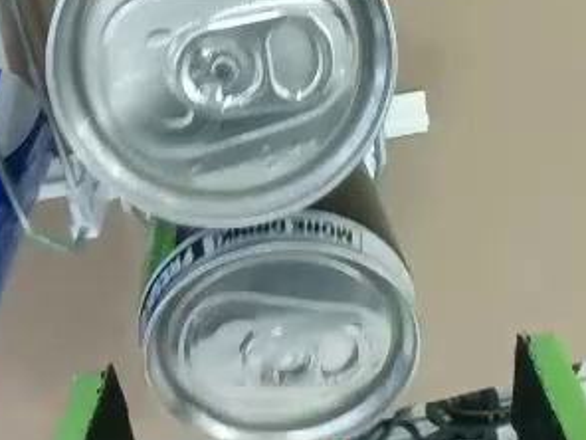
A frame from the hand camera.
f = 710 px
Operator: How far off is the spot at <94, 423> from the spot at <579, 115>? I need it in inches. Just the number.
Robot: 9.3
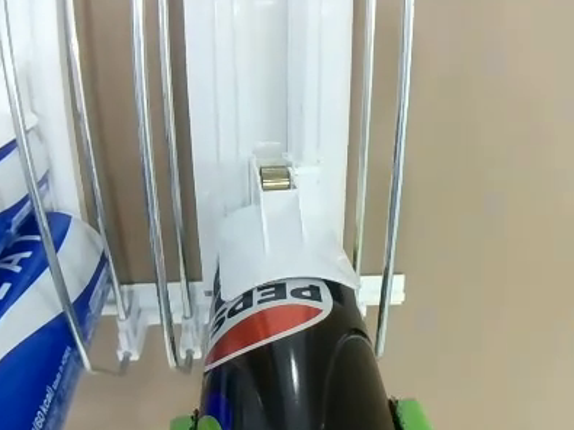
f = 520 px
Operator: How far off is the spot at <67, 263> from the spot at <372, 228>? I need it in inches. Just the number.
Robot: 5.4
